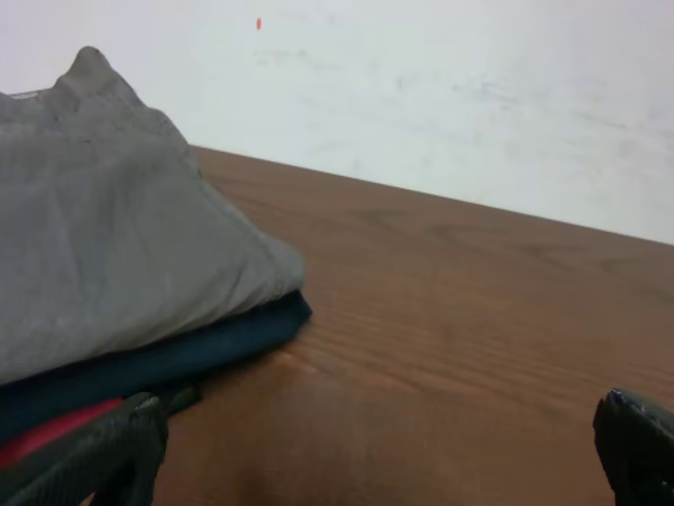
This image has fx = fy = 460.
**Judging from the image, how far is point (360, 118) from point (367, 145)?
A: 0.8 inches
B: 1.3 inches**
B

**Please compare point (367, 145) and point (97, 75) and say which is nearer to the camera.
A: point (367, 145)
B: point (97, 75)**
B

**What distance is point (191, 56) from the camera at?
A: 22.4 inches
B: 10.8 inches
C: 15.6 inches**
A

**Which is nearer to the camera, would you say: point (73, 464) or point (360, 118)?
A: point (360, 118)
B: point (73, 464)**
B

**Let me know the depth of the pale wall near (562, 114).
A: 20.4 inches
B: 30.0 inches
C: 13.9 inches**
A

**I want to know how far point (565, 101) is from the camera.
A: 20.2 inches
B: 30.4 inches**
A

**Is point (122, 205) less than 20 inches out from the lens?
A: No
B: Yes**
B

